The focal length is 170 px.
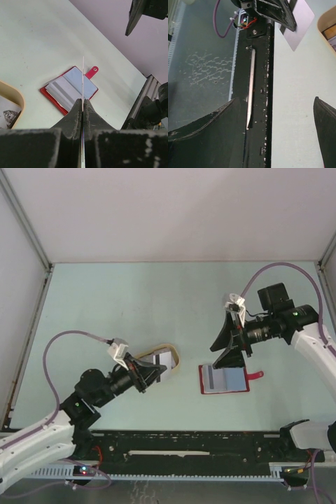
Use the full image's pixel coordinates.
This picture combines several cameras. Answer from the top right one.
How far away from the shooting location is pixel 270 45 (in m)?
0.483

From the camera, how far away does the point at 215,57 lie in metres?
0.592

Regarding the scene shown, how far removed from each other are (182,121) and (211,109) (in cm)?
12.7

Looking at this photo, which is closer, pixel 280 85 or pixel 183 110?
pixel 280 85

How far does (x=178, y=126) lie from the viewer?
1.910ft

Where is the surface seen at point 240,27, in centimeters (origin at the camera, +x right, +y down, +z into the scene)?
(-3.6, -19.2, 56.9)

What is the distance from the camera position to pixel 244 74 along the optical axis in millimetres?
494

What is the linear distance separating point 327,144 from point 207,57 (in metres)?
0.572

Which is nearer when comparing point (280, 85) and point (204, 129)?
point (204, 129)

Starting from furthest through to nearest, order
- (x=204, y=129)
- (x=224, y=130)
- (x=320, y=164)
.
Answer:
(x=320, y=164), (x=224, y=130), (x=204, y=129)

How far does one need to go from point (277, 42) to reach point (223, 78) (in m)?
0.199

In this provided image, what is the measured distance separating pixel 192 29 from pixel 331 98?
0.635m

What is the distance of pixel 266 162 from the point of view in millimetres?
379

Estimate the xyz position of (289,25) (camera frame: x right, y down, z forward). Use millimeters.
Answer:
(55, -85, 233)

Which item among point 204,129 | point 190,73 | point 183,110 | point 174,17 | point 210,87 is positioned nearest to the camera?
point 204,129

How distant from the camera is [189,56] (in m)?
0.683

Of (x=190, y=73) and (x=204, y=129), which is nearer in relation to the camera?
(x=204, y=129)

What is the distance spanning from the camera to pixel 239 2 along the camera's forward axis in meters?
0.469

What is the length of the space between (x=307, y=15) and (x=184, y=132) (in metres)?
0.191

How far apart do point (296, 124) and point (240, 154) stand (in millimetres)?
161

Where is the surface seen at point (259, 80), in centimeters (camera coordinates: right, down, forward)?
(2.3, -0.9, 46.1)

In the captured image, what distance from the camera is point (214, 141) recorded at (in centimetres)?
9.3

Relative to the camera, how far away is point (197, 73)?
61.8cm
